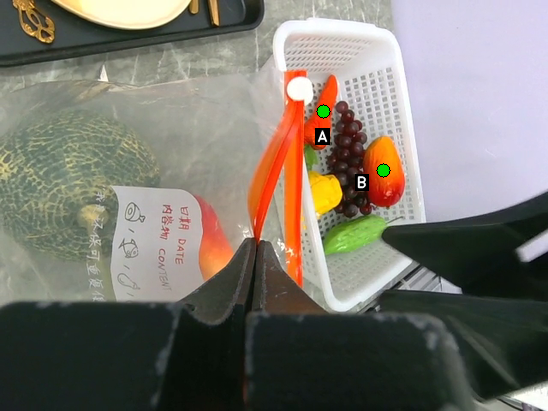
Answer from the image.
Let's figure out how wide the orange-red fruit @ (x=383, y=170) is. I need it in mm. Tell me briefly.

roughly 58 millimeters

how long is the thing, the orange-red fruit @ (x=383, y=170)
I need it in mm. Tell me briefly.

Around 108 millimeters, longest side.

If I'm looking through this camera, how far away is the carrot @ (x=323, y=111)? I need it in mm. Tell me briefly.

498 millimeters from the camera.

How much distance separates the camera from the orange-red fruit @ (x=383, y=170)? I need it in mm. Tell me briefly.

About 496 millimeters.

